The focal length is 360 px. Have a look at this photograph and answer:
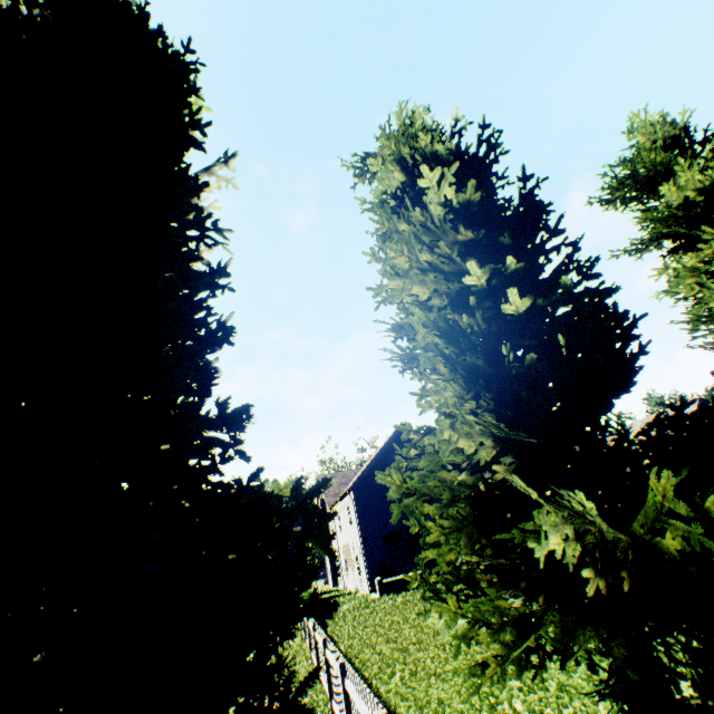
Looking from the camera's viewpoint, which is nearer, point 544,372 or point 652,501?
point 652,501

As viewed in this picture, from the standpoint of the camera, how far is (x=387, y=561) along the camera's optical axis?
25078 mm

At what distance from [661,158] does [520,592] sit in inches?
566

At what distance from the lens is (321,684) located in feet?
29.5

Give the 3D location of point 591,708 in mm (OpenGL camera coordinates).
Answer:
(3477, -5211, -5285)

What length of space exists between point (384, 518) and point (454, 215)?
977 inches

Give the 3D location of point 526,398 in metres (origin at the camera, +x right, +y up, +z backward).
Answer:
(2.29, -0.57, -4.84)

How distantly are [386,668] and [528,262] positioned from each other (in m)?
10.1

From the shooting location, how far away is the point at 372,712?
4.01 metres

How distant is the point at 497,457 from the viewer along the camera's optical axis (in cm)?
543

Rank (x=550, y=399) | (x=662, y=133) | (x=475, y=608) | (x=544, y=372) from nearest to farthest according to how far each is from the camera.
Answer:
(x=475, y=608)
(x=550, y=399)
(x=544, y=372)
(x=662, y=133)

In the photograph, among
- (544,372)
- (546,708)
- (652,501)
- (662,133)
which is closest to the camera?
(652,501)

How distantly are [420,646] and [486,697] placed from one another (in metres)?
4.33

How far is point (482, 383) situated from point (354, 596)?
2604cm

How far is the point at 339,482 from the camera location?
3988cm

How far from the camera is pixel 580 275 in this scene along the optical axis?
5371mm

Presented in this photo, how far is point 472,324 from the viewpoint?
209 inches

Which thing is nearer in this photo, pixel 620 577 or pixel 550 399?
pixel 620 577

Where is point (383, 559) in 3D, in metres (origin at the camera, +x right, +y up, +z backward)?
(1.84, -14.23, -25.09)

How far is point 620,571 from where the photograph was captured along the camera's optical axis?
3.39 meters

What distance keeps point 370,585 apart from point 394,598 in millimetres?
4697

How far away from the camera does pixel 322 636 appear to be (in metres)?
7.66

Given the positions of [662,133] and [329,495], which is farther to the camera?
[329,495]
